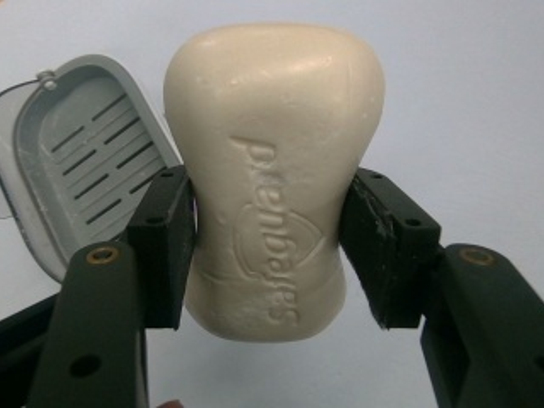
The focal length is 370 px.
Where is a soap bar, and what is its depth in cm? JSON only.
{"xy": [276, 85], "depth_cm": 8.1}
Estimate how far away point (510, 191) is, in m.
0.234
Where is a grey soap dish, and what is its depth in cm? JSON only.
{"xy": [79, 147], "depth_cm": 20.7}
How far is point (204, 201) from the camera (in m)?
0.096
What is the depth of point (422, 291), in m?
0.079
